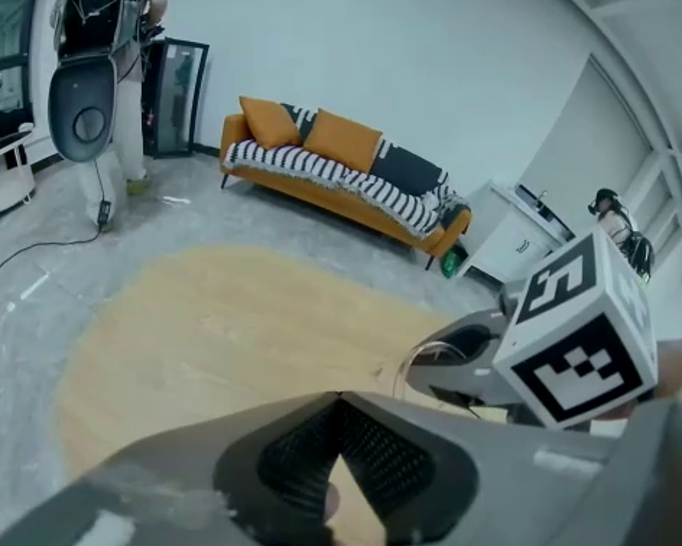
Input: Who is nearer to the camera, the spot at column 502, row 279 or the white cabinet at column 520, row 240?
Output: white cabinet at column 520, row 240
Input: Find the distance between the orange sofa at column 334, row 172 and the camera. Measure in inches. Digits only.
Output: 50.6
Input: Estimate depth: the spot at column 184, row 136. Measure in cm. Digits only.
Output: 157.0
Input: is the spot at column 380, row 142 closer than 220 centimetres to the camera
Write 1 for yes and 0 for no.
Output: 1
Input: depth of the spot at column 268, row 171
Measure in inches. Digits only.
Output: 49.1
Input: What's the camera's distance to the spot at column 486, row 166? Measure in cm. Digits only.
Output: 156.3
